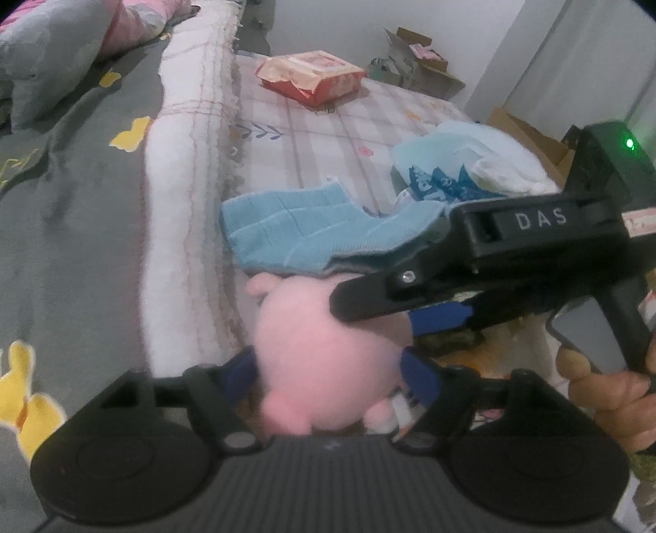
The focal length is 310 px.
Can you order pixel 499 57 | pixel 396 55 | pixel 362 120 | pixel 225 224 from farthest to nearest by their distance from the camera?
pixel 396 55, pixel 499 57, pixel 362 120, pixel 225 224

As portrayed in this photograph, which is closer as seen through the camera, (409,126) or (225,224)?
(225,224)

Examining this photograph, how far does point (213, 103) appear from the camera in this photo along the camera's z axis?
24.5 cm

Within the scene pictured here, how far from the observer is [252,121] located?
0.334 metres

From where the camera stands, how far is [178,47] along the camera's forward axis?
0.354 metres

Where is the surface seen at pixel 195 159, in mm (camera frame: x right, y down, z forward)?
(-104, -90, 201)

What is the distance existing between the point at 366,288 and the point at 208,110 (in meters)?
0.235

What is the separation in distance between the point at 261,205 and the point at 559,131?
1745mm

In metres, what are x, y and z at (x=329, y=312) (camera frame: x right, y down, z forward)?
(-0.002, 0.015, 0.142)

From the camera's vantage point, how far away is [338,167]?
33.6 cm

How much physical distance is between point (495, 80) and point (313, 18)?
1121 millimetres

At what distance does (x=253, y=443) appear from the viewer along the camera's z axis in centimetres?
5.9

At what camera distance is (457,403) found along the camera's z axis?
3.01 inches

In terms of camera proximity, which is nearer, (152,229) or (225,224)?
(152,229)

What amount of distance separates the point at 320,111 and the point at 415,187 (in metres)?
0.244

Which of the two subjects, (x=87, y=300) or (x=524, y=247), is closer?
(x=524, y=247)

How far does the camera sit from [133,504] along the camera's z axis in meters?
0.034

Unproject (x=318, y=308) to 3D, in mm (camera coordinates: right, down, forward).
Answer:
(-7, 13, 144)

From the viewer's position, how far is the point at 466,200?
0.786 feet

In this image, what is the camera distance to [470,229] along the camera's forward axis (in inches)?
3.35

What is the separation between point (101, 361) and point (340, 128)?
397 millimetres

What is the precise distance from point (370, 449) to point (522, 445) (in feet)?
0.113

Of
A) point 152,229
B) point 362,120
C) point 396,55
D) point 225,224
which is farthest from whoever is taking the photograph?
point 396,55
